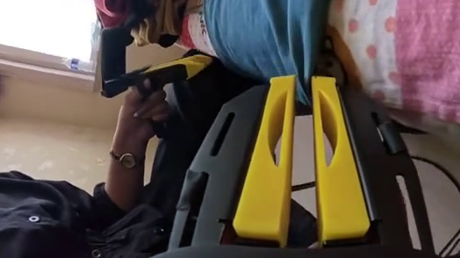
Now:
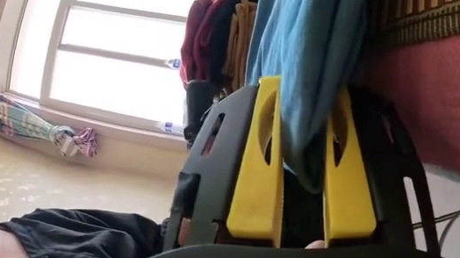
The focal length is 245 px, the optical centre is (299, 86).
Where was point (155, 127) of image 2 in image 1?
[61, 64]
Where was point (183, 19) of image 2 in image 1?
out of view
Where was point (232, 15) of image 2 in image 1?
out of view
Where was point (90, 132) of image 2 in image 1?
out of view
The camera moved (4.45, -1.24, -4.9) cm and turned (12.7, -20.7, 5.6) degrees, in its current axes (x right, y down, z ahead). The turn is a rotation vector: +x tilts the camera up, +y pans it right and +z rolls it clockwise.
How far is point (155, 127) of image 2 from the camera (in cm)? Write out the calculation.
In image 1: (61, 64)
Lens distortion: too large to triangulate
Estimated depth ≈ 161.8 cm
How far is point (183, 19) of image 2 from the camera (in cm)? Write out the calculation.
In image 1: out of view, so can't triangulate
Estimated depth ≈ 174.4 cm
